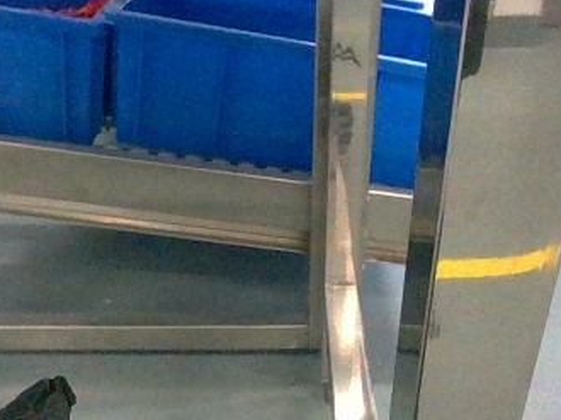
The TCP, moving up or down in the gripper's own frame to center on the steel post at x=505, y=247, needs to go 3.2 centimeters down.
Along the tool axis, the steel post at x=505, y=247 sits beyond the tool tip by 10.0 centimeters.
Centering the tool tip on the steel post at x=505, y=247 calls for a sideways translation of 5.7 centimeters to the right.
